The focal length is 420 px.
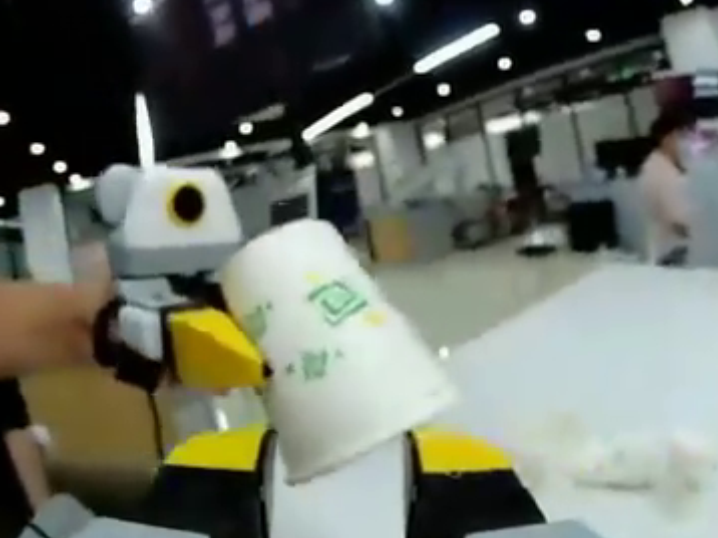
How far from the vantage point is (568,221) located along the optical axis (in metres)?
4.242

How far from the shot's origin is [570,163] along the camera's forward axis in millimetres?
4488

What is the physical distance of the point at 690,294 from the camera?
73.8 centimetres

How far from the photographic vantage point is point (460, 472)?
3.46 inches

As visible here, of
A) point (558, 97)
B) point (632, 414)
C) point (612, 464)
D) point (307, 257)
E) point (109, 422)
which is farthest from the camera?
point (558, 97)

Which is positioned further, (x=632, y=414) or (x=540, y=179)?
(x=540, y=179)

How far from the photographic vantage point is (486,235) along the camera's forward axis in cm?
505.4

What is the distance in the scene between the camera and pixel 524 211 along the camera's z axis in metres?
4.772

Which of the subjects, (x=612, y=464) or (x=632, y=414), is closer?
(x=612, y=464)

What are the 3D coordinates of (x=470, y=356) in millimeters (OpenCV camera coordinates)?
(213, 168, 785)

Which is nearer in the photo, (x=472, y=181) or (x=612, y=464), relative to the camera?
(x=612, y=464)

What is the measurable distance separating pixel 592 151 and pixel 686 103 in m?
2.448

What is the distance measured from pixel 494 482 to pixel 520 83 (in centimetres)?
541.4

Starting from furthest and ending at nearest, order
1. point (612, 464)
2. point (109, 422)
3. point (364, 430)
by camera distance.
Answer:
point (109, 422) > point (612, 464) > point (364, 430)

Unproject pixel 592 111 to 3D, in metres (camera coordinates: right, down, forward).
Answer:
(2.834, -1.824, 4.304)

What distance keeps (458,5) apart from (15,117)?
473.7 cm

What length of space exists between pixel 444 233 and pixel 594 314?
437.2 centimetres

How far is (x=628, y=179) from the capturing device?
3.572 meters

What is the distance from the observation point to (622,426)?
0.439 meters

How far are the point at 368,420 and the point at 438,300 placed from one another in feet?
12.953

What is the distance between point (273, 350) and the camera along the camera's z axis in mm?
134

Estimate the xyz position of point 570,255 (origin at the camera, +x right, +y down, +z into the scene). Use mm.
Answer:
(2372, -115, 4360)

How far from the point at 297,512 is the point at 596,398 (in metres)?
0.428
